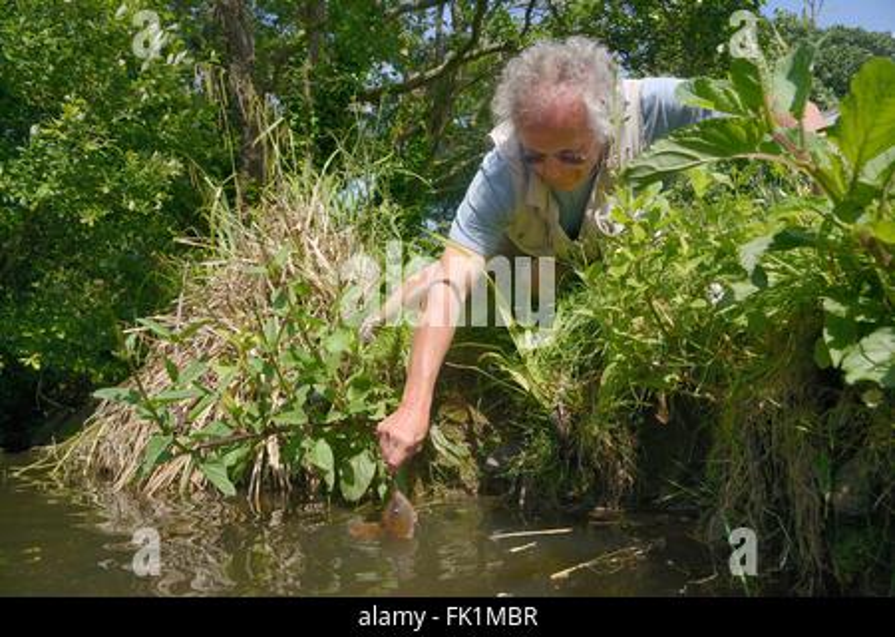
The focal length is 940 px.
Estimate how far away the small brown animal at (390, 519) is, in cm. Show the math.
Edge pixels: (350, 522), (417, 522)
Real size ≈ 19.1 cm
Size in the image = 417 - 350 = 67 px
Distance from the camera = focal length * real size / size in the image = 940 * 19.1 / 67 = 268.0 cm
